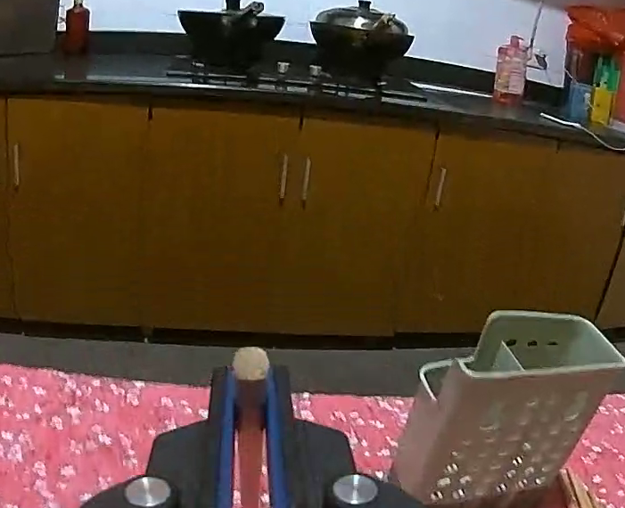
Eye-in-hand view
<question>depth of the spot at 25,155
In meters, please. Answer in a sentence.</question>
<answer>Measured from the camera, the spot at 25,155 is 1.25 meters away.</answer>
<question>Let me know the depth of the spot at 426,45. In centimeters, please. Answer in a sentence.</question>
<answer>Relative to the camera, the spot at 426,45 sits at a depth of 189 centimeters.</answer>
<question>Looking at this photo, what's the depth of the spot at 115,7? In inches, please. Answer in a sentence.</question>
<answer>The spot at 115,7 is at a depth of 65 inches.</answer>
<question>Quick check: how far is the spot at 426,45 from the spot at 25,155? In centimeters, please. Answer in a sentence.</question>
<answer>The segment joining the spot at 426,45 and the spot at 25,155 has a length of 142 centimeters.</answer>
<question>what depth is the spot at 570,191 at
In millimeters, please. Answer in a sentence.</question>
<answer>The spot at 570,191 appears at a camera distance of 1588 millimeters.</answer>
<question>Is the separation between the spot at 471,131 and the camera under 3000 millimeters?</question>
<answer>Yes.</answer>
